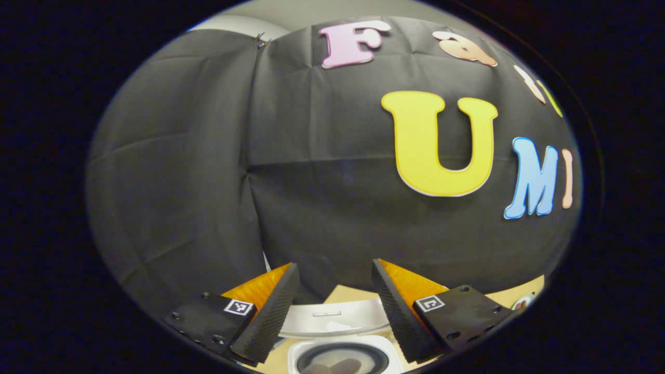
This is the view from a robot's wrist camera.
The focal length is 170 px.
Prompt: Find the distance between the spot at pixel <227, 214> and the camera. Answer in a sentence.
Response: The depth is 54.2 centimetres.

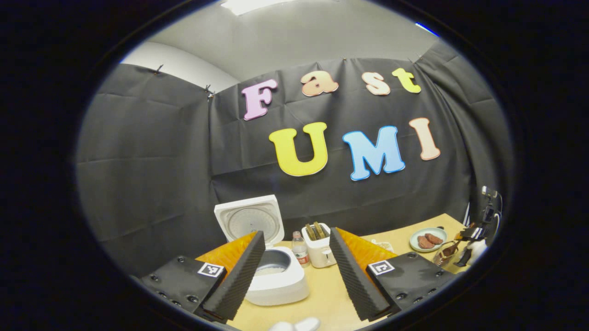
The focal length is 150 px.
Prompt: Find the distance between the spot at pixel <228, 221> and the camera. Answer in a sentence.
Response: The depth is 50.5 centimetres.

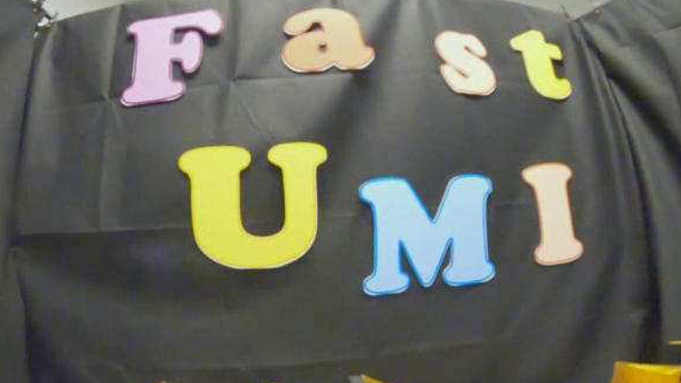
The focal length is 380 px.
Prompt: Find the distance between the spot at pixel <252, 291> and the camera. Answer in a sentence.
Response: The depth is 81.4 centimetres.

